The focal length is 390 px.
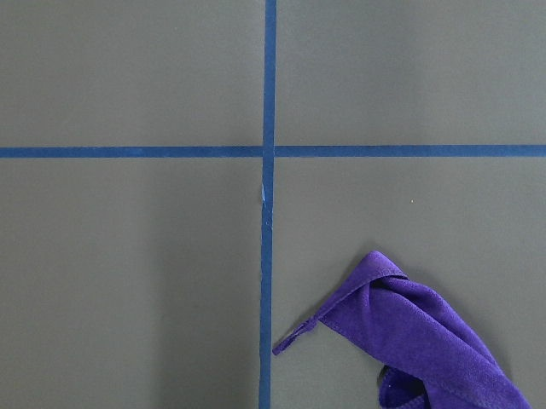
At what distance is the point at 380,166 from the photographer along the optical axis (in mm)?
343

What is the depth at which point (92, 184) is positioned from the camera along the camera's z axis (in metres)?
0.363

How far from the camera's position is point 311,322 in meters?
0.334

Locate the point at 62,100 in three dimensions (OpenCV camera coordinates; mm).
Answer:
(-197, -96, 368)

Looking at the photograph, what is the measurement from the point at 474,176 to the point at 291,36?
0.202m

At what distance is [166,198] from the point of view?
0.357 meters

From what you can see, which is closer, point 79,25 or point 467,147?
point 467,147

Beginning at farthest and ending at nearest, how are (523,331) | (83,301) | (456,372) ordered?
(83,301) → (523,331) → (456,372)

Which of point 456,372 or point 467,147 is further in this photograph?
point 467,147

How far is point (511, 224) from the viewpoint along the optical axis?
0.334 meters

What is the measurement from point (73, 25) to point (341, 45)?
250 mm

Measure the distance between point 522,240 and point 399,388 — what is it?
0.532 ft

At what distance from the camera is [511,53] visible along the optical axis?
1.106 feet

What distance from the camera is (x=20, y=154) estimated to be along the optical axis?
370 millimetres

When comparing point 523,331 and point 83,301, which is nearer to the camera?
point 523,331

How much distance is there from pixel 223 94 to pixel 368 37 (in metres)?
0.138

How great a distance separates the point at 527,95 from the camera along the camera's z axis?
335 mm

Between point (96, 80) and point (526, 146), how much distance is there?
386mm

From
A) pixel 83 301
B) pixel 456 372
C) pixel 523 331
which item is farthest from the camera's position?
pixel 83 301

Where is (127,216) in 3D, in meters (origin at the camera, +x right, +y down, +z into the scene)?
(-0.134, 0.012, 0.360)

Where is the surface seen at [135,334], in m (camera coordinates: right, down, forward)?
(-0.125, 0.119, 0.356)

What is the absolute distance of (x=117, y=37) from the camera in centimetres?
36.5

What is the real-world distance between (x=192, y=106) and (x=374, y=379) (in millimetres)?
290
